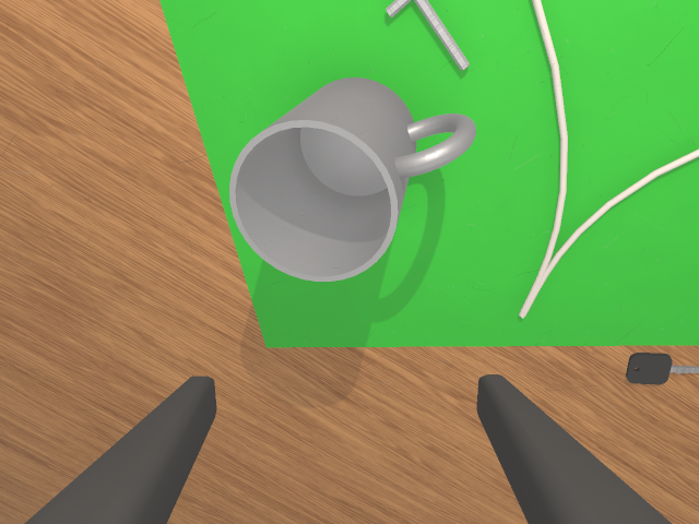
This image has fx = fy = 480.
Tell me how far into the scene the mug located at (331,182) sits, measured from the camera. Answer in a sentence.
The distance between the lens and the mug located at (331,182) is 327 mm.
Estimate the camera's range to the hex key located at (436,26). Answer in a sentence.
In camera coordinates, the hex key located at (436,26) has a depth of 268 mm.
Can you tell if the spot at pixel (189,96) is more than 600 mm away from the camera?
No
how far is it the hex key located at (436,26) to the mug located at (331,182)
Answer in a sentence.
The distance separating the hex key located at (436,26) and the mug located at (331,182) is roughly 115 mm.
So how far away from us is the spot at pixel (210,250) in this picture? Answer in a sentence.
The photo places the spot at pixel (210,250) at a depth of 381 mm.
Distance of the spot at pixel (129,83) relative to the spot at pixel (189,96)? Reply in plain English.
Straight-line distance, the spot at pixel (189,96) to the spot at pixel (129,83): 43 mm.
which is nearer, the spot at pixel (518,204) or the spot at pixel (36,189)
Answer in a sentence.
Depth-wise, of the spot at pixel (518,204) and the spot at pixel (36,189), the nearer is the spot at pixel (518,204).
distance camera the spot at pixel (632,333)
Answer in a sentence.
The range from the camera to the spot at pixel (632,333) is 343 mm.
